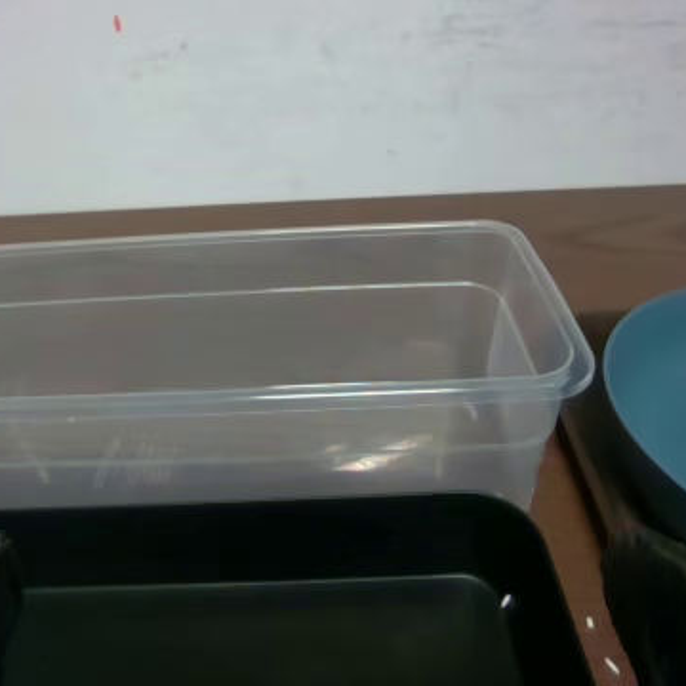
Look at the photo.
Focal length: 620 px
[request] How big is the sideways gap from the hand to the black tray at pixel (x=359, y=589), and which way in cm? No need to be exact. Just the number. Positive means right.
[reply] +2
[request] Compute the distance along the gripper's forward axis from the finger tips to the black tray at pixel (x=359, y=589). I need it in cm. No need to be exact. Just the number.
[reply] 12
